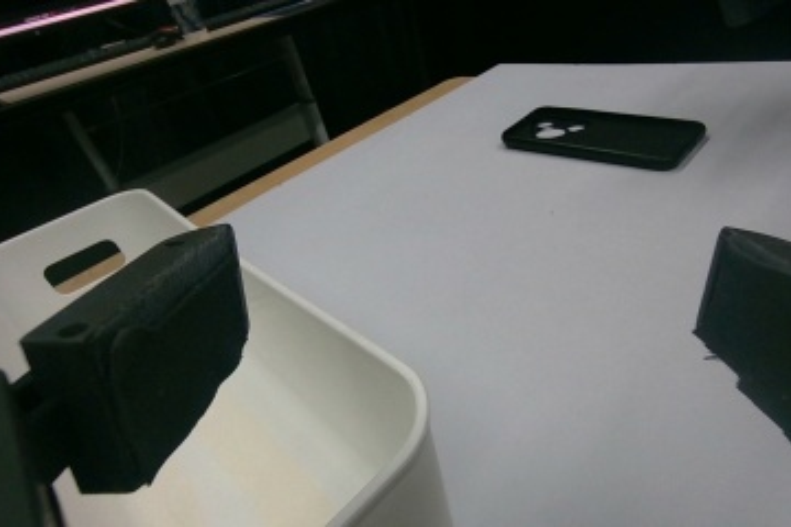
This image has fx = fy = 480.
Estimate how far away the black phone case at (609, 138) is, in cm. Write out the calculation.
Real size: about 17.2 cm
Endpoints: (509, 128), (695, 147)
Apparent size = sqrt((695 - 509)^2 + (147 - 128)^2) = 187 px
Depth = focal length * real size / apparent size = 480 * 17.2 / 187 = 44.1 cm
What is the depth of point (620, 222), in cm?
32.7
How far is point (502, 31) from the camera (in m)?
1.424
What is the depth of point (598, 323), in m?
0.256
